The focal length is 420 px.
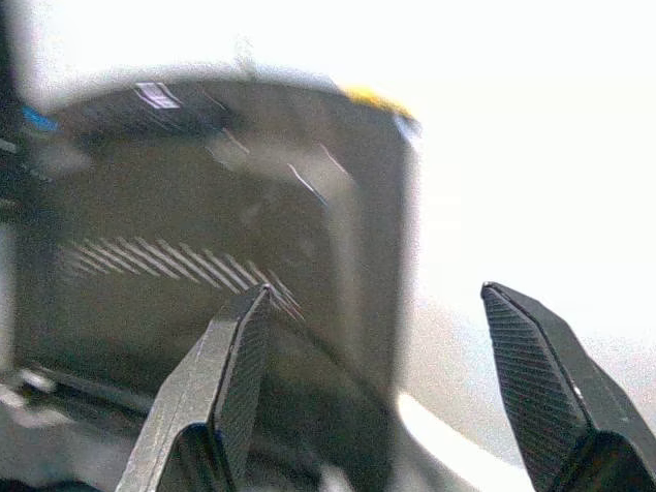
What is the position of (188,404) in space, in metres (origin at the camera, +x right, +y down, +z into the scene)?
(-0.024, 0.027, 0.071)

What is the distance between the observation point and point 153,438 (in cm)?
6.7

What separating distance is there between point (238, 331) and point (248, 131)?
21.2 cm

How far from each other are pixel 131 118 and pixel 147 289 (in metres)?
0.134

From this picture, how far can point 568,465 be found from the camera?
7.2 cm

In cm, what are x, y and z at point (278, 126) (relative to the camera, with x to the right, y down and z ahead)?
(-3.2, -7.7, 26.8)

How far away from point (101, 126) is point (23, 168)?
0.342 feet

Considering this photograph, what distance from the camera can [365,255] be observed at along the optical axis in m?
0.262

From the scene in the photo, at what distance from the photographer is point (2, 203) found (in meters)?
0.379

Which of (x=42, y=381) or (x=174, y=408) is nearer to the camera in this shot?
(x=174, y=408)

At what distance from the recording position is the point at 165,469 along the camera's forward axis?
6.3 cm

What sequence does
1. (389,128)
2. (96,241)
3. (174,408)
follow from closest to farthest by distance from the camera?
(174,408) → (389,128) → (96,241)

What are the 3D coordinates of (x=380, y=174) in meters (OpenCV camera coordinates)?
(0.032, -0.044, 0.253)

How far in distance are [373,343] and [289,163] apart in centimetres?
12.6

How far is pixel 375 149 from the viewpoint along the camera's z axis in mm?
252

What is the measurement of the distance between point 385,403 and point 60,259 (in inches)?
11.94

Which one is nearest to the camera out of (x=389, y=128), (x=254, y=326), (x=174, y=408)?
(x=174, y=408)

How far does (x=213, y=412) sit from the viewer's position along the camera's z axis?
70 mm

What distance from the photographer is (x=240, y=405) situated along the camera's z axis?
0.082 meters

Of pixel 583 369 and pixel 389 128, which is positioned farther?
pixel 389 128

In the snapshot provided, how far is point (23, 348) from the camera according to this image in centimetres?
40.1

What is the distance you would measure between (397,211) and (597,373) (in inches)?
7.22

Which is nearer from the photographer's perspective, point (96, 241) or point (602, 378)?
point (602, 378)
